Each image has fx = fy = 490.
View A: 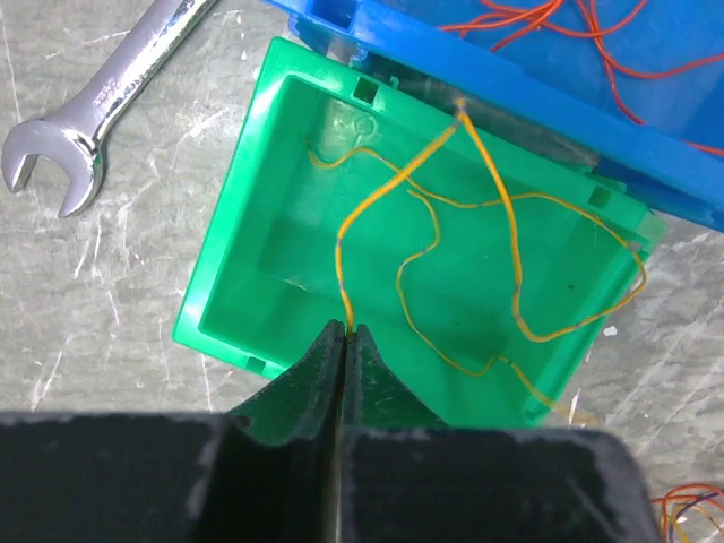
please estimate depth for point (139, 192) 257 millimeters
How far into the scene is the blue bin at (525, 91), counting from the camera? 129 millimeters
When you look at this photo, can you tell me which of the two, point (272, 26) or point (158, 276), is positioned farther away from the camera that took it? point (158, 276)
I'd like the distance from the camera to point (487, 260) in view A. 256 millimeters
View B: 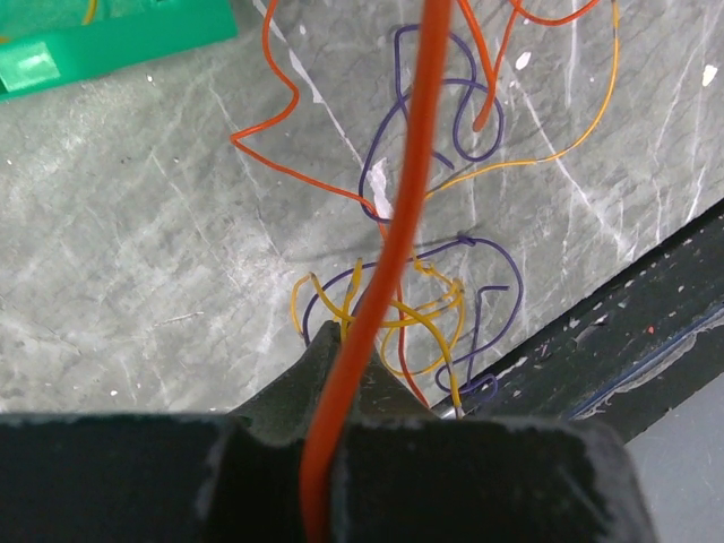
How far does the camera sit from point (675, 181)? 259 millimeters
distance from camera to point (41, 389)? 210 millimeters
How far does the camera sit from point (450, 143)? 218 millimeters
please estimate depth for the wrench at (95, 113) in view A 239 millimeters
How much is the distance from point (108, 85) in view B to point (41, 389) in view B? 132 millimeters
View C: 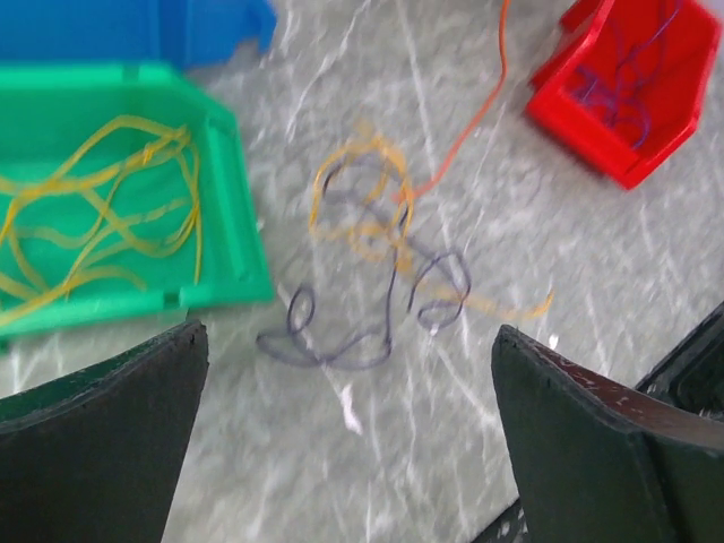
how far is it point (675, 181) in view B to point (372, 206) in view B 171 millimeters
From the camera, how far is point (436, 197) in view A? 244 millimeters
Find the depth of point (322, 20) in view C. 378 millimeters
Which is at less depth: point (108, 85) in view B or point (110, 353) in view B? point (108, 85) in view B
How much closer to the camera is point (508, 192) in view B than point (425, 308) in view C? 119 millimeters
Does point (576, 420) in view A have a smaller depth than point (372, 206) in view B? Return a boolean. false
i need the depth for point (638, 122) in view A 214 millimeters
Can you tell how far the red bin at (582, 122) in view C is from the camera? 397 millimeters
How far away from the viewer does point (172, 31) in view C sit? 269 millimeters
